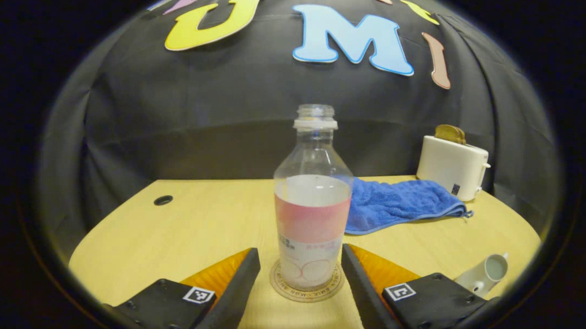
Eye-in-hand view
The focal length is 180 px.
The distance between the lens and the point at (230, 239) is 9.4 in.
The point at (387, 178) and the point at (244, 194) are 17.2 in apart.
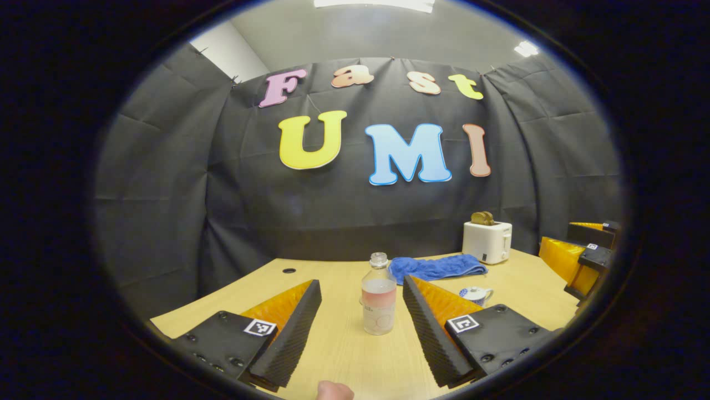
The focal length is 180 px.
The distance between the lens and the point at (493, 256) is 20.0 in.
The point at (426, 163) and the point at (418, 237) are 15.4 in apart.
